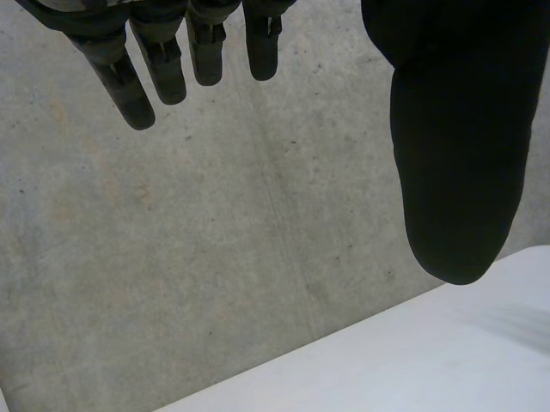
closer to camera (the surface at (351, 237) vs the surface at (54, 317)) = The surface at (54, 317).
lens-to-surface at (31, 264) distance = 60.2 centimeters.
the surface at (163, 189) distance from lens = 65.9 centimeters.
